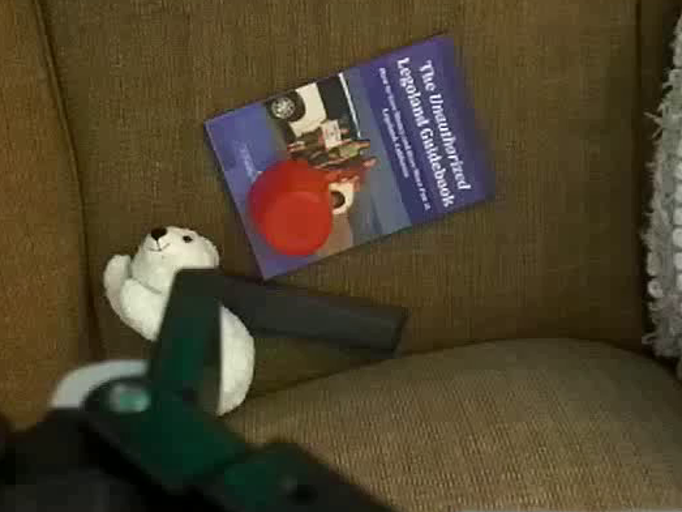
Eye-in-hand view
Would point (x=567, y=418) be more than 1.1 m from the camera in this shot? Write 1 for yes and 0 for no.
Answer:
0
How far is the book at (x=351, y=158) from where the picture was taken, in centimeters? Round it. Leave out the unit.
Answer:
85
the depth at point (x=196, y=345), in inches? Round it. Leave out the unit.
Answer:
5
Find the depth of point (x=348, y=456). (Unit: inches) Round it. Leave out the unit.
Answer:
31
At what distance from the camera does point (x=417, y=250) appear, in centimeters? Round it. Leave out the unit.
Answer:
89
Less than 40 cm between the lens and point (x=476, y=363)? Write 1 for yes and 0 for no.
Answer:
0
